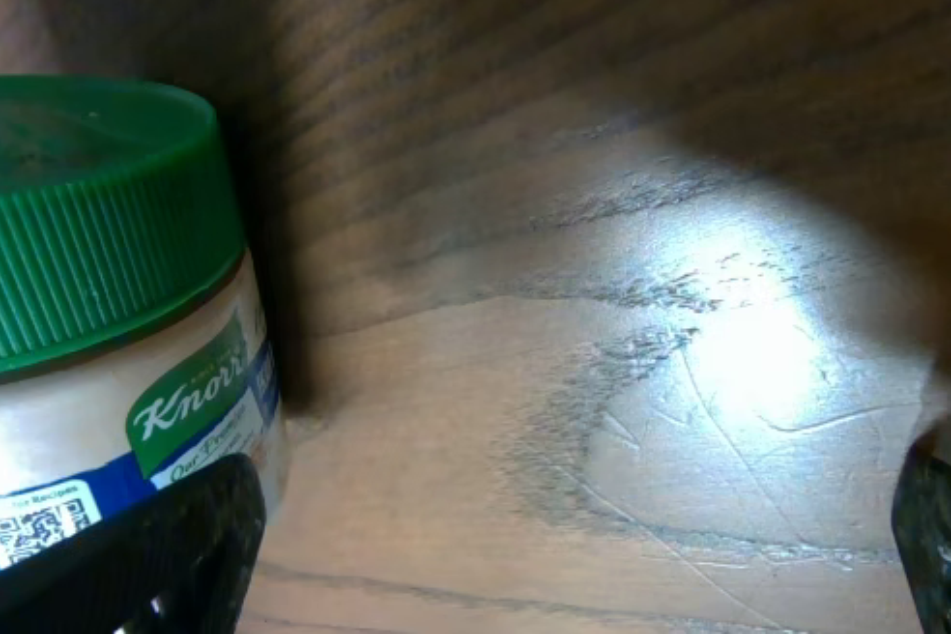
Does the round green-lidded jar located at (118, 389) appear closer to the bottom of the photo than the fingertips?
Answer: no
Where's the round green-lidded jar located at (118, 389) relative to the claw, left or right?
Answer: left
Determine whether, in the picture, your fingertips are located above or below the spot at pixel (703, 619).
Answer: above
